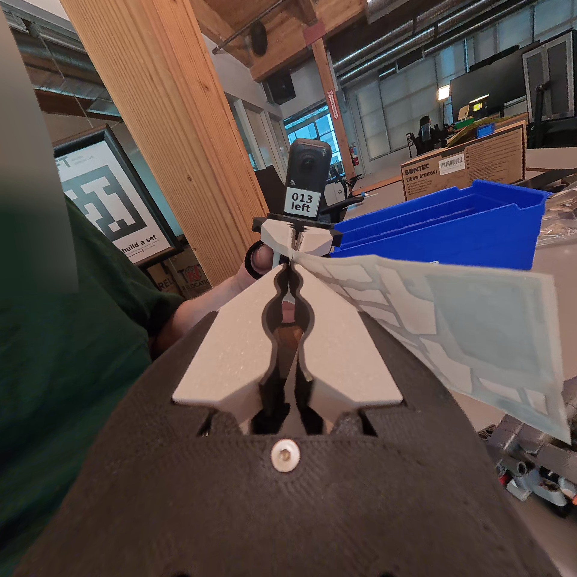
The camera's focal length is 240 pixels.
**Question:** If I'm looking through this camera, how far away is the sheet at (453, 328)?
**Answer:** The depth is 0.078 m.

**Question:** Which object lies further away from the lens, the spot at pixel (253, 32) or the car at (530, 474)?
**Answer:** The spot at pixel (253, 32), by depth.

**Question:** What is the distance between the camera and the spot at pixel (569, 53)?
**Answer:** Estimated at 0.942 m.

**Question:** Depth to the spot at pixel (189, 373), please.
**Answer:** It's about 0.070 m away.

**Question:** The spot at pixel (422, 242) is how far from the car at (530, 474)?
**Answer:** 0.268 m

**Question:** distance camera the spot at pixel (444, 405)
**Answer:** Around 0.063 m.

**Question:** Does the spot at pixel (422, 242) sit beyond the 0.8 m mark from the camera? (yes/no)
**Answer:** No

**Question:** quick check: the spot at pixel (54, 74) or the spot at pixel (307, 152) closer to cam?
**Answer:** It's the spot at pixel (307, 152).

